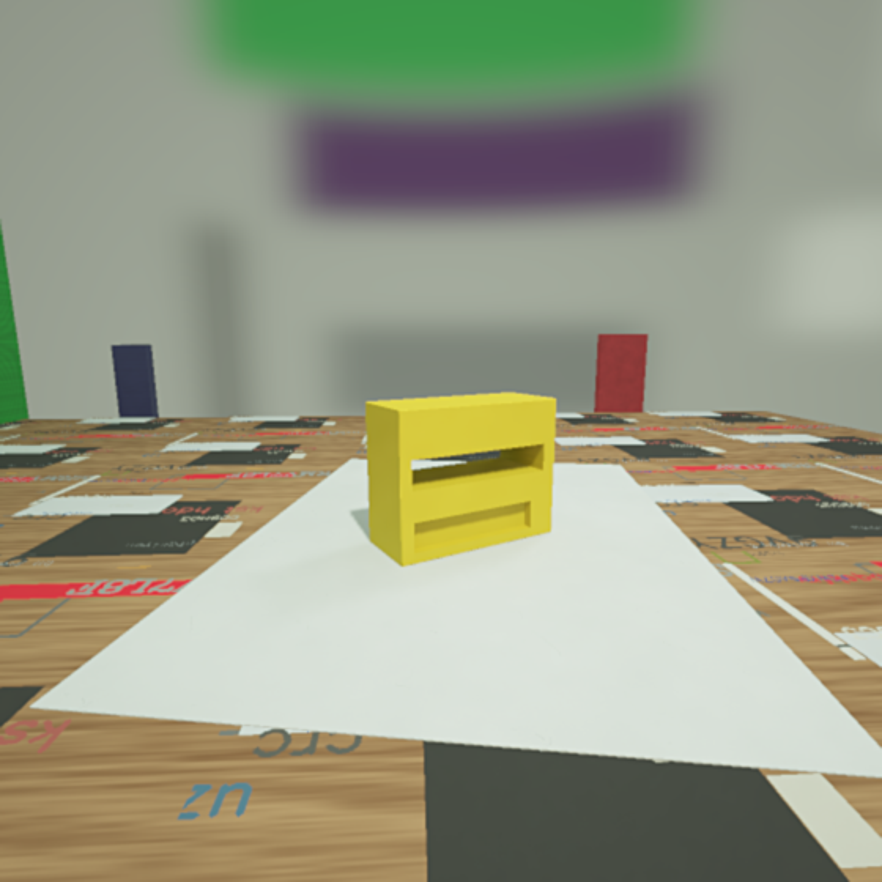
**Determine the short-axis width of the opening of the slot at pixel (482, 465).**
0.018 m

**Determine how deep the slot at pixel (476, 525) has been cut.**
0.007 m

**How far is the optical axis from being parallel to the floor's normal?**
79 degrees

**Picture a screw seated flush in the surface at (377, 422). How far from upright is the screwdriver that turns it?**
90 degrees

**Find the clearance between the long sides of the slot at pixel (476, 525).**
0.018 m

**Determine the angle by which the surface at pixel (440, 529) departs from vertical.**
0 degrees

